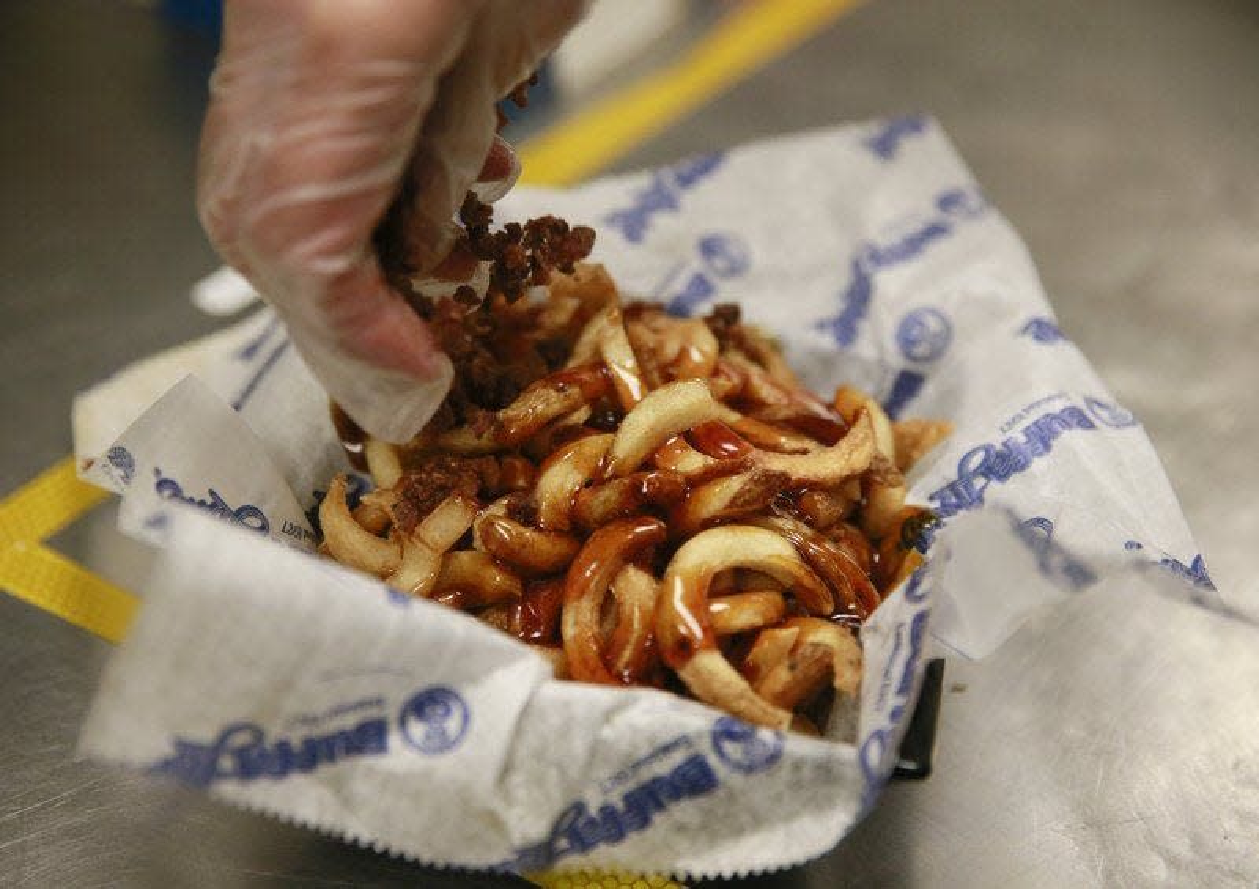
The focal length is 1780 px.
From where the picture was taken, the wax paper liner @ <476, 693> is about 0.430 m away.
